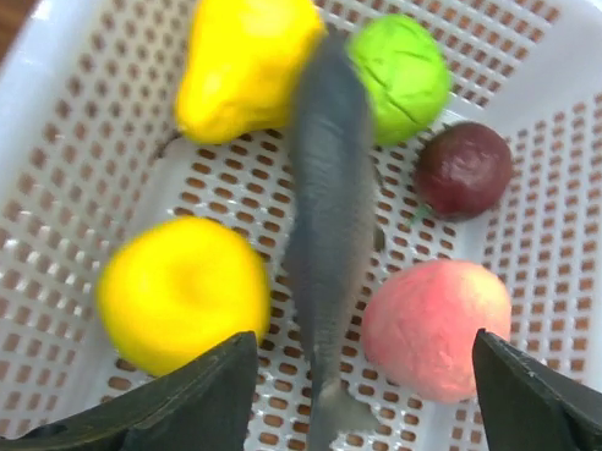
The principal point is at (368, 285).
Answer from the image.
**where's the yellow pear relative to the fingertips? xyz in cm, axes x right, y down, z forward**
(-5.7, -12.4, 7.4)

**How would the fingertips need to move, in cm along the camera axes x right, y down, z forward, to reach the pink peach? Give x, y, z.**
(3.3, 0.1, 7.3)

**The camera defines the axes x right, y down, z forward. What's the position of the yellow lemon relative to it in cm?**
(-7.5, 0.2, 19.6)

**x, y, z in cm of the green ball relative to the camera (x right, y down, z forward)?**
(1.5, -10.9, 25.1)

